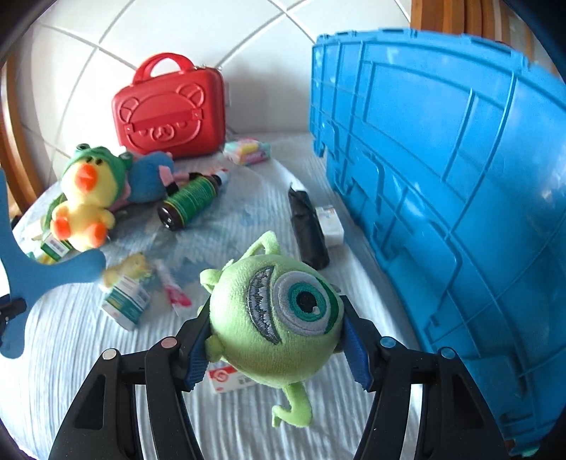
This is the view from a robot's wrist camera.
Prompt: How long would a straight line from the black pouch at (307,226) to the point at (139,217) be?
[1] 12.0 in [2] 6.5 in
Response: [1]

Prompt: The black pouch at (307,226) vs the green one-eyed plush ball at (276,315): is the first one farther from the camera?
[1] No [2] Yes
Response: [2]

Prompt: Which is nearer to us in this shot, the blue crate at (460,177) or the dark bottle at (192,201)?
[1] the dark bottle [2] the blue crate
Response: [2]

